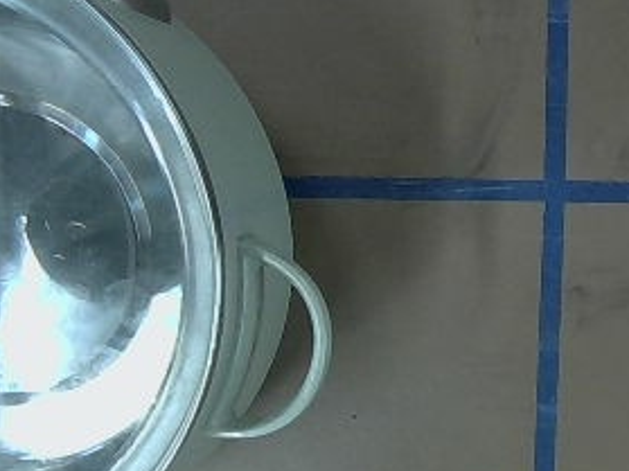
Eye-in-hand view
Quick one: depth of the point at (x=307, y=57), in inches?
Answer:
I'd say 19.3 inches.
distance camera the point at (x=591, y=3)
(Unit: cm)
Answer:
About 46.8 centimetres.
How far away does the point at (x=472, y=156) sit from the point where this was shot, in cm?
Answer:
It's 48.2 centimetres away.
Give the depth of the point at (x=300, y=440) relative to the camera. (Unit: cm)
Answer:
Close to 50.5 centimetres.
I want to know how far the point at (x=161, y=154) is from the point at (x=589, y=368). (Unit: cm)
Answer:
Looks like 22.9 centimetres.
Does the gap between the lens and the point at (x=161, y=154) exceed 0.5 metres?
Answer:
No
